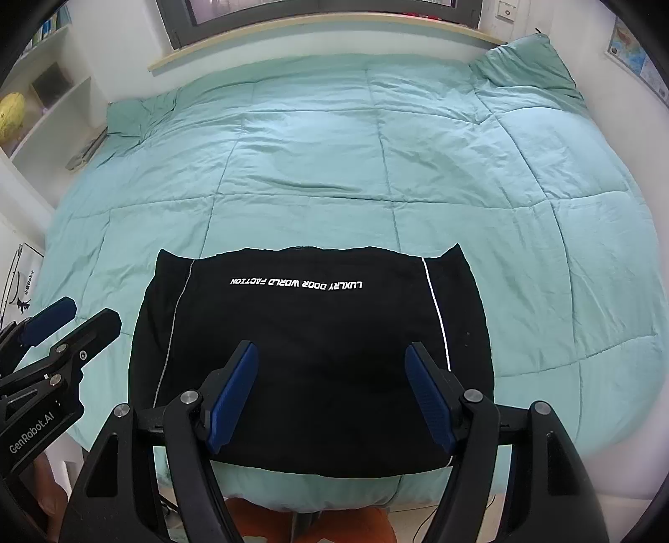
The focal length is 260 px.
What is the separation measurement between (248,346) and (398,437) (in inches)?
8.88

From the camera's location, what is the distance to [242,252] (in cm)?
35.5

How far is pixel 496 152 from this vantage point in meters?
0.46

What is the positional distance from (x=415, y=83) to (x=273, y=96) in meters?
0.43

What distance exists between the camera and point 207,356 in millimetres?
288

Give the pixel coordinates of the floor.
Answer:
(409, 524)

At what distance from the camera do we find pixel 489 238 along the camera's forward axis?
40.2 centimetres

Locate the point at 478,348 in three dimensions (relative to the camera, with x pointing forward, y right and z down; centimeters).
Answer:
(27.3, 17.8, 8.5)

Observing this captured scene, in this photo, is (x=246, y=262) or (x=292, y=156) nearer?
(x=246, y=262)

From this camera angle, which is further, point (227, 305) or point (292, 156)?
point (292, 156)

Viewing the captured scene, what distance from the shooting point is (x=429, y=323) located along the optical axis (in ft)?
0.99

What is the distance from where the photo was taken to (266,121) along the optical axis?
578mm

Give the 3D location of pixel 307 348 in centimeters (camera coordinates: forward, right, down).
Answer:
(28.1, -3.0, 7.7)

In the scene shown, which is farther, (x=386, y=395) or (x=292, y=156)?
(x=292, y=156)

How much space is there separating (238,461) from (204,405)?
0.25 m

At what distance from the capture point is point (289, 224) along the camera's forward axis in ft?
1.50

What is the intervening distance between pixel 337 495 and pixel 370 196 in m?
0.49

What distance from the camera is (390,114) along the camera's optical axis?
0.56 metres
